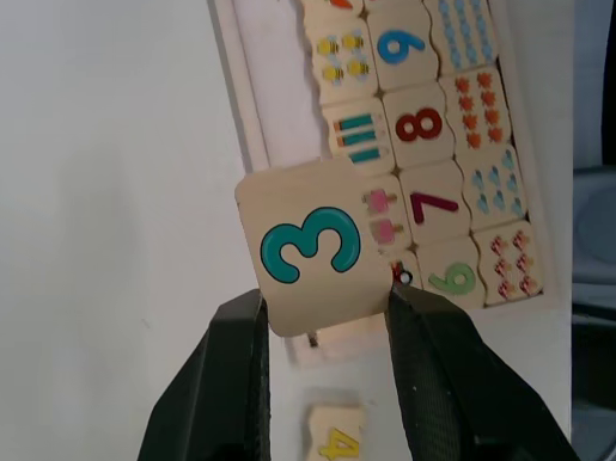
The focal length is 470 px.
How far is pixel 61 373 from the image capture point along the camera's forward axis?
8.64 inches

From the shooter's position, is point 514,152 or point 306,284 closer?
point 306,284

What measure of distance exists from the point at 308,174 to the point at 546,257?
177 millimetres

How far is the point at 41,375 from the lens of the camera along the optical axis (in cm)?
21.9

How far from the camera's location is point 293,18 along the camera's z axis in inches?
8.62

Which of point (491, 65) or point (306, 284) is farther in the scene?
point (491, 65)

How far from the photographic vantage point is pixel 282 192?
0.098m

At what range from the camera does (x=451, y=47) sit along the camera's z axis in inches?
8.71

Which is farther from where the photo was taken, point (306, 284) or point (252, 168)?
point (252, 168)

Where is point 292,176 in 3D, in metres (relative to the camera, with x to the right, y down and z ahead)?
(-0.003, -0.011, 0.099)

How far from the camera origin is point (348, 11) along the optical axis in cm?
21.8

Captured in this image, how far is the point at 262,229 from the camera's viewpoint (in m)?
0.097

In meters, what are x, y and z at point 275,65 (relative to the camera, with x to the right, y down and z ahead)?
(-0.015, -0.076, 0.220)

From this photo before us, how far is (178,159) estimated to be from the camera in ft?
0.721

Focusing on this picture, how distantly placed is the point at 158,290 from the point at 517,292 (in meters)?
0.171

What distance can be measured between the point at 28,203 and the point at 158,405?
18.8 cm

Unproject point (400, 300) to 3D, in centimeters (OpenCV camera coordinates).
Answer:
(1.8, 1.4, 9.3)

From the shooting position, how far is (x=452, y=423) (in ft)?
0.213

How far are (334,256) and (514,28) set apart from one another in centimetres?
18.8

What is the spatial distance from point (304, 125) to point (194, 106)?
0.052 metres

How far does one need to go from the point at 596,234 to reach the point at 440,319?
13.76 inches
